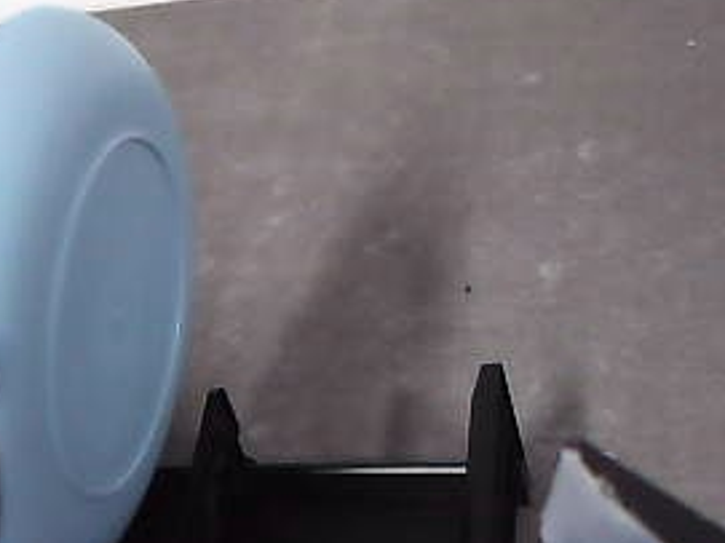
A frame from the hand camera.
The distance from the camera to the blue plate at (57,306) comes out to 36.5 centimetres.
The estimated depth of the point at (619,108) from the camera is 65.8 centimetres.
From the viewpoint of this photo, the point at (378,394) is 56.0 centimetres away.
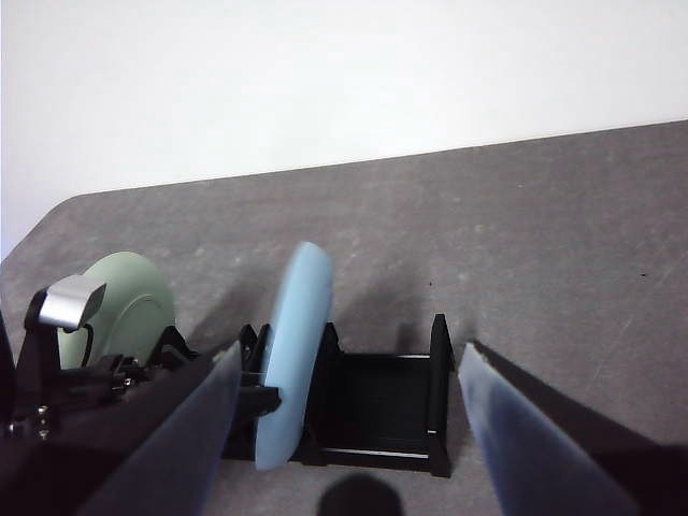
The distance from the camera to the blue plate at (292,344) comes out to 34.5 centimetres.
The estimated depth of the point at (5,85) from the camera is 86.5 centimetres.
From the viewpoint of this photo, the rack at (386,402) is 48.2 centimetres away.
